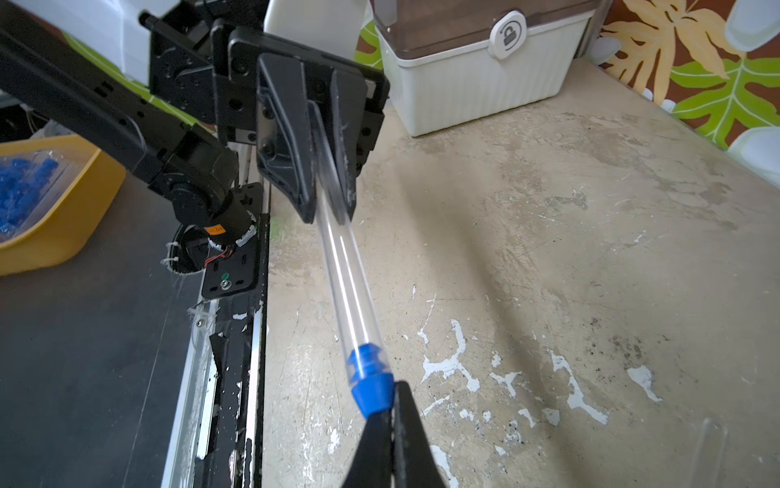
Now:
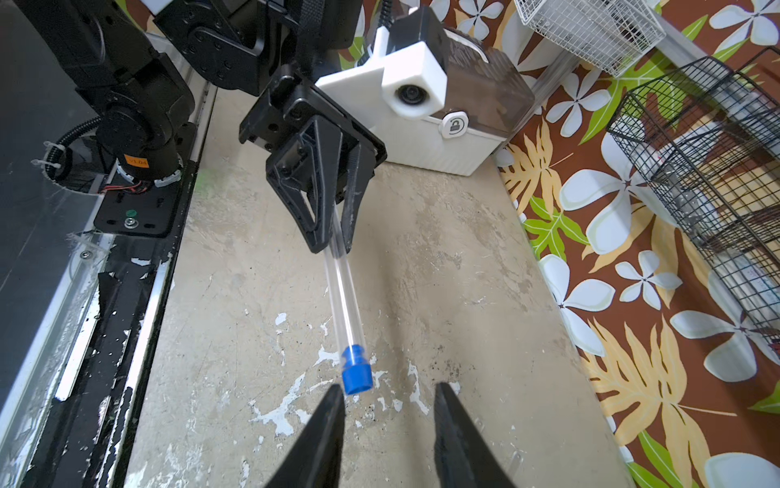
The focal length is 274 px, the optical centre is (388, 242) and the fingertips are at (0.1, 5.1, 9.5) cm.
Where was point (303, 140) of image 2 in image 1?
[262, 96]
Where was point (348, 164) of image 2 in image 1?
[331, 104]
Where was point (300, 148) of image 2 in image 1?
[264, 109]
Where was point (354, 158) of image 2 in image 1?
[333, 91]
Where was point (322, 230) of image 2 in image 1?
[307, 188]
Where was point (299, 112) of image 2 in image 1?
[241, 62]
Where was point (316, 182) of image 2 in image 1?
[287, 139]
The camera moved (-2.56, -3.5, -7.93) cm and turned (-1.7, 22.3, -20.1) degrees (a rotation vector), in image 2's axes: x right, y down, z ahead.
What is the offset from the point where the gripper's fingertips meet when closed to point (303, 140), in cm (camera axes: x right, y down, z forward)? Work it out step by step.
Match in image 1: (262, 96)
Lens distortion: small
With the camera's turn undone = (262, 96) rotated by (1.7, -22.3, 20.1) degrees = (181, -23)
Disparity in y = -23 - 140 = -163 px
Pixels from centre = -23 - 242 = -265 px
Depth = (focal length * move down - pixels from centre * move ahead) / disparity = (274 * (-3.5) - (-265) * (-7.93)) / (-163) = (-959 - 2101.45) / (-163) = -3060.45 / (-163) = 18.8 cm
Right of the camera: about -5.8 cm
Down from the camera: about -6.6 cm
Offset = (right, down, depth) - fingertips = (-5.8, -6.6, 18.8) - (0.1, 5.1, 9.5) = (-5.9, -11.7, 9.3) cm
Between the fingers? no
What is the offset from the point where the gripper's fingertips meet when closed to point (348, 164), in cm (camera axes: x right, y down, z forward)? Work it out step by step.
Match in image 1: (331, 104)
Lens distortion: small
With the camera's turn undone = (331, 104) rotated by (1.7, -22.3, 20.1) degrees = (269, 41)
Disparity in y = 41 - 164 = -123 px
Pixels from centre = 41 - 242 = -201 px
Depth = (focal length * move down - pixels from centre * move ahead) / disparity = (274 * (-3.5) - (-201) * (-7.93)) / (-123) = (-959 - 1593.93) / (-123) = -2552.93 / (-123) = 20.8 cm
Right of the camera: about -3.0 cm
Down from the camera: about -5.6 cm
Offset = (right, down, depth) - fingertips = (-3.0, -5.6, 20.8) - (0.1, 5.1, 9.5) = (-3.1, -10.7, 11.3) cm
Between the fingers? no
